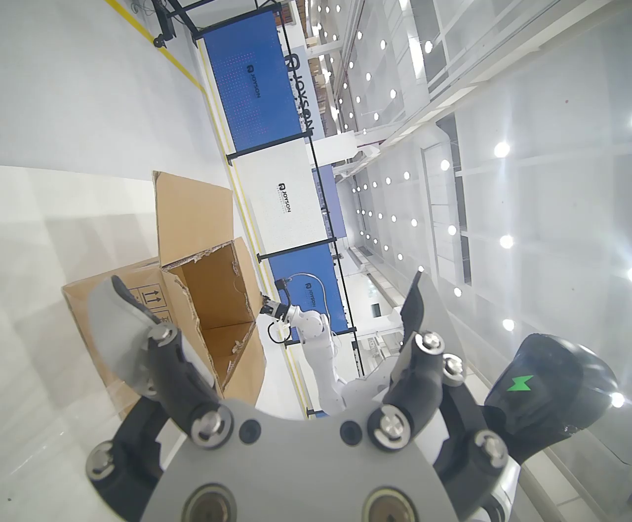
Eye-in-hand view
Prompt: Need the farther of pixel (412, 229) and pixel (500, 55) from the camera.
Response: pixel (412, 229)

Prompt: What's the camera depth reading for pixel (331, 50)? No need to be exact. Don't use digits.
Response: six hundred forty-two centimetres

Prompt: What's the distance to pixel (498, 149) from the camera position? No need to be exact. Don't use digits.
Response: three hundred seventy-six centimetres

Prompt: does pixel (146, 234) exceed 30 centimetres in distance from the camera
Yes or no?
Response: yes

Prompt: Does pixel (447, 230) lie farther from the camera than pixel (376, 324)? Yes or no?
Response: no

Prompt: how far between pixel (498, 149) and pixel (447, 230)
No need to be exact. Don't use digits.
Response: one hundred ninety-eight centimetres

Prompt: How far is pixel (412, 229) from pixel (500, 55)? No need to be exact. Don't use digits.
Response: four hundred nineteen centimetres

